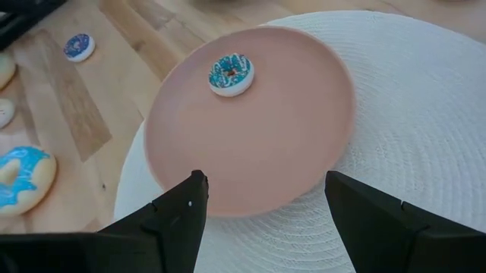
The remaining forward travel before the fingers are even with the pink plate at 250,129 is 13 centimeters.
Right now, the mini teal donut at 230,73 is 16 centimeters from the gripper tips.
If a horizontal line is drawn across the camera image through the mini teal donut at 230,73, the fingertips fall below it.
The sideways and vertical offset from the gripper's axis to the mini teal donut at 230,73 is 2 centimeters left and 3 centimeters up.
